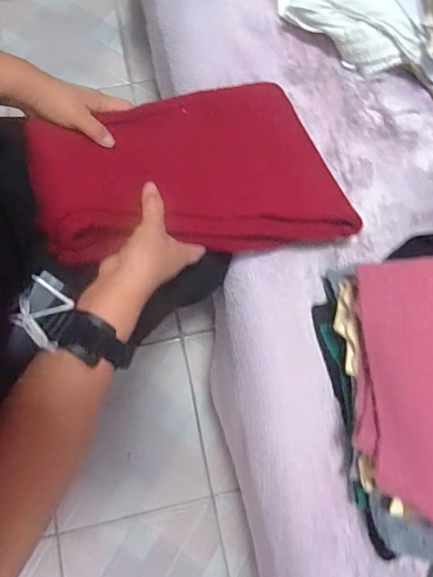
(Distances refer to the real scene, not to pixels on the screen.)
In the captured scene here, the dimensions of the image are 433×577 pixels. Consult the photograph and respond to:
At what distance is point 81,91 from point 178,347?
2.075 feet

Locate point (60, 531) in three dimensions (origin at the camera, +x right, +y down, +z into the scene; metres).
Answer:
(-0.292, 0.426, 0.972)

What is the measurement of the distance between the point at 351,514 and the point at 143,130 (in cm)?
47.3

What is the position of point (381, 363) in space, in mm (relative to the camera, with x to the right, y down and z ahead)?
(153, 63, 490)

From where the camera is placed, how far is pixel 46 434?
376 mm

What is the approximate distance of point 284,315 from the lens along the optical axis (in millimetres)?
594

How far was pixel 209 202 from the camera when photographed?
0.502 metres

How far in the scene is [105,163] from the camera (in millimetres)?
479

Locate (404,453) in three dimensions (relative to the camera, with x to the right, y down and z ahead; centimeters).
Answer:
(16.5, 13.8, 48.6)

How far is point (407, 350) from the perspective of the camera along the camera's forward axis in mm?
484

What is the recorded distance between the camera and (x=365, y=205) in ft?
1.973

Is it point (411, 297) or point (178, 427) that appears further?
point (178, 427)

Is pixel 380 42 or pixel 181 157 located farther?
pixel 380 42

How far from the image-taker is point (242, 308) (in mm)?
616

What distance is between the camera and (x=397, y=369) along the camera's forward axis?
1.594 feet

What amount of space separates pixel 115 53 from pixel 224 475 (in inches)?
36.47

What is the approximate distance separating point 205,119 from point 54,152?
17.9cm

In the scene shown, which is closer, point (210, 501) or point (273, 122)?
point (273, 122)

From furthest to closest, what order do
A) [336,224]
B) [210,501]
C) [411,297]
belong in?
1. [210,501]
2. [336,224]
3. [411,297]

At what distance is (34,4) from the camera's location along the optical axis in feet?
3.253

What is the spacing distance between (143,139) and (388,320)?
1.022 ft

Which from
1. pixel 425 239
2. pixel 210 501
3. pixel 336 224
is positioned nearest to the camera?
pixel 336 224

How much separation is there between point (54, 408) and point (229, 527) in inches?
28.01
